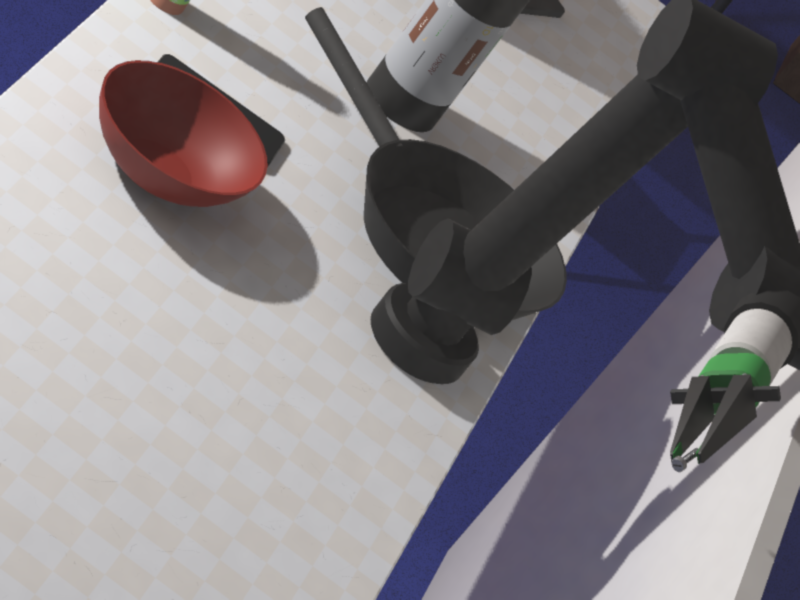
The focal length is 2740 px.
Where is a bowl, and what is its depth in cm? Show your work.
Position in the image: (178, 135)
Edge pixels: (101, 87), (253, 188)
Size in the image = √((253 − 101)² + (188 − 87)²) = 182 px
Real size ≈ 17.2 cm
Depth = focal length × real size ÷ size in the image = 2740 × 17.2 ÷ 182 = 258.9 cm
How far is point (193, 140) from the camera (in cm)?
265.4
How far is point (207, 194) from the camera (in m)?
2.528
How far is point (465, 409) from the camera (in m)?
2.614
